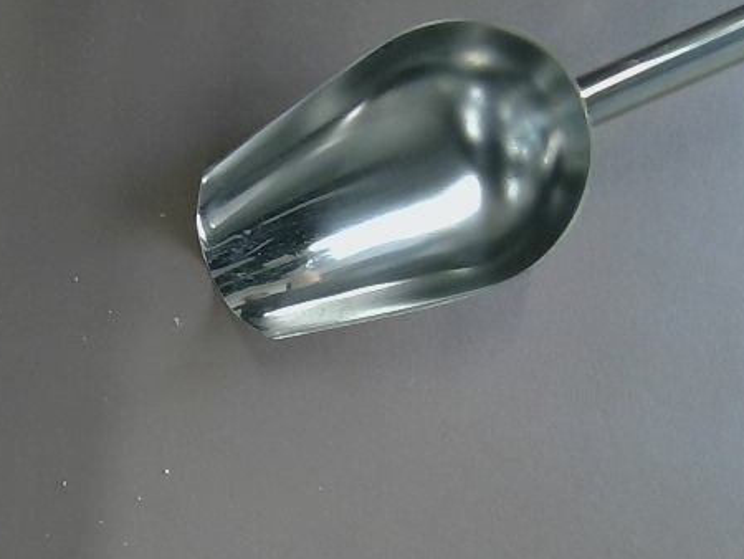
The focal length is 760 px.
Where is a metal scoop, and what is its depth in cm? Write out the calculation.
Position in the image: (425, 174)
Edges: (430, 24), (563, 229)
Span in the image = sqrt((563 - 430)^2 + (229 - 24)^2) = 244 px
Physical span ≈ 8.9 cm
Distance from the camera = focal length * physical span / span in the image = 760 * 8.9 / 244 = 27.7 cm
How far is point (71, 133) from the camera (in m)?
0.31
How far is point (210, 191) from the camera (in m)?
0.30
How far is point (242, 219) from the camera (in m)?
0.30
